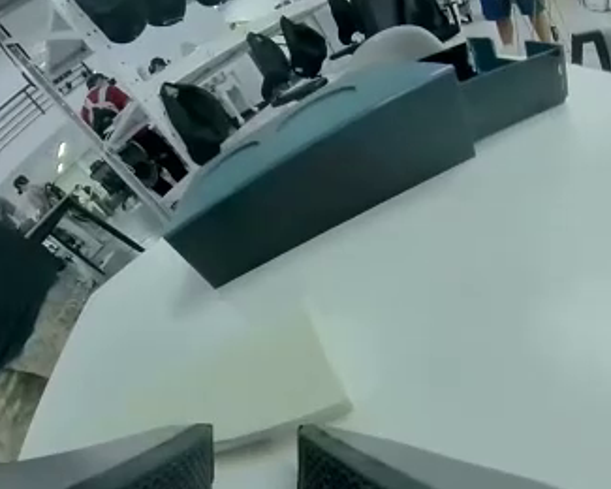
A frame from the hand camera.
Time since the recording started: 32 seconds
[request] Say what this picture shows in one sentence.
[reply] A tilted view from a gripper shows a dark teal box-like object and a pale, flat, yellowish piece on a white table, with people and equipment in the background.
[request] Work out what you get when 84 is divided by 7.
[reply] Dividing 84 by 7 gives 12.
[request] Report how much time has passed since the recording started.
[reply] 32 seconds
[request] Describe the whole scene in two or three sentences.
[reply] Two dark gripper fingers at the bottom edge point toward a pale, yellowish flat piece on a white table. Beyond it sits a long dark teal box-like object with an open section at its right end and a rounded pale object behind it. The background is a bright workspace with black objects on white shelving or tables and several people.
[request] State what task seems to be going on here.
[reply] The gripper seems to be picking up or placing a pale, flat piece on the white table.
[request] Between the point at (384, 390) and the point at (211, 363), what's closest to the camera?
[reply] the point at (384, 390)
